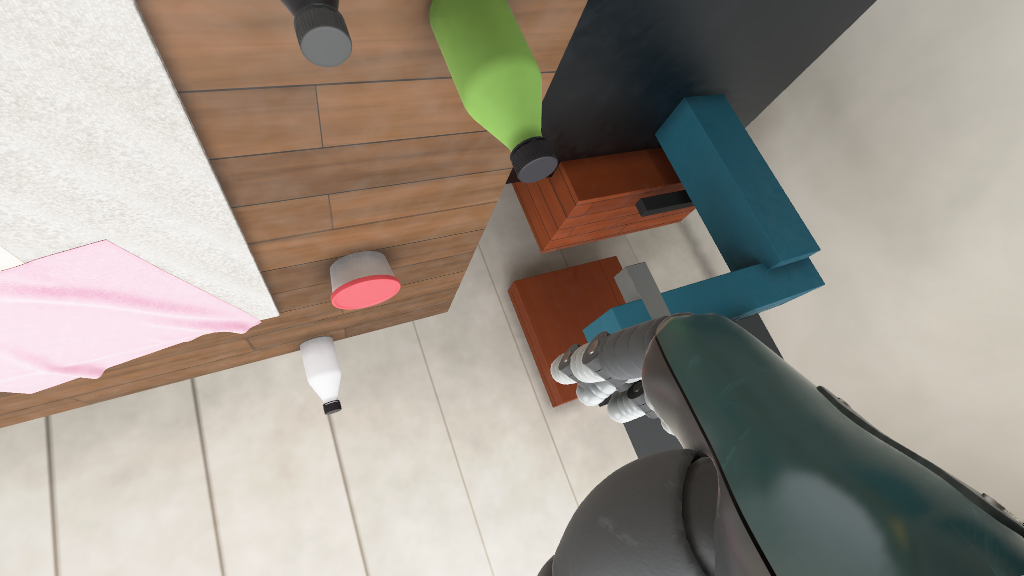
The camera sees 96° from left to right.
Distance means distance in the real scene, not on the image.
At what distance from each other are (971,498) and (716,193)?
112.9 cm

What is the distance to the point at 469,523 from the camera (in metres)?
1.279

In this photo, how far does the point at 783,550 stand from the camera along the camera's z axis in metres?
0.066

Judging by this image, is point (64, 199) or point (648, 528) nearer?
point (648, 528)

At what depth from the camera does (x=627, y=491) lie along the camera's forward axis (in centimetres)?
9.4

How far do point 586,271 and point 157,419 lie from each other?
1.303 m

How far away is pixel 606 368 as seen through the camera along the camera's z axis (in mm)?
170

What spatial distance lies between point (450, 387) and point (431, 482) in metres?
0.270

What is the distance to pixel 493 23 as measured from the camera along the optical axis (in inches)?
14.51

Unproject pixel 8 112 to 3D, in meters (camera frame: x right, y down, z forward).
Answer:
(-0.379, -0.132, 0.349)

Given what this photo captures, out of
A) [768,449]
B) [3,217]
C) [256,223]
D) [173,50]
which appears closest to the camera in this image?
[768,449]

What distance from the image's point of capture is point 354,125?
50.2 cm

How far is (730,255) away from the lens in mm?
1089

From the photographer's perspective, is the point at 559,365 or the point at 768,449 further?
the point at 559,365

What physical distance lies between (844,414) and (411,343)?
55.22 inches

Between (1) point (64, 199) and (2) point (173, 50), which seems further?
(1) point (64, 199)

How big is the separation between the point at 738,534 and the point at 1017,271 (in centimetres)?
150.6

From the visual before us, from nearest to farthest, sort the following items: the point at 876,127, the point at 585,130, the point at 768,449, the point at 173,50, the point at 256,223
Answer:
the point at 768,449
the point at 173,50
the point at 256,223
the point at 585,130
the point at 876,127

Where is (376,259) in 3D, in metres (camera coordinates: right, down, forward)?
(-0.224, -0.047, 0.768)

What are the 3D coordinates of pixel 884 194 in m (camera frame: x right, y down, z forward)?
(1.020, -0.256, 1.271)

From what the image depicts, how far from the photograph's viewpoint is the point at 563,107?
38.34 inches

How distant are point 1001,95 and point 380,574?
1.832 meters

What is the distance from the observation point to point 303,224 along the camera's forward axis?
63.5cm
